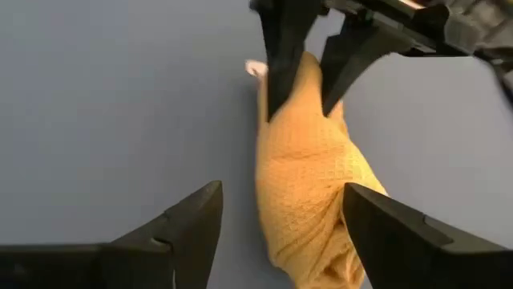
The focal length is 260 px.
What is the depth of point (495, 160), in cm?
30.3
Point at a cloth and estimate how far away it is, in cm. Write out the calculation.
Location: (310, 160)
Endpoints: (256, 170), (371, 170)
Apparent span = 371 - 256 = 115 px
Real span ≈ 5.7 cm
Distance = focal length * real span / apparent span = 260 * 5.7 / 115 = 12.9 cm
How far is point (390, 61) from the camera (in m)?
0.350
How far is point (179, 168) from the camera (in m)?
0.157
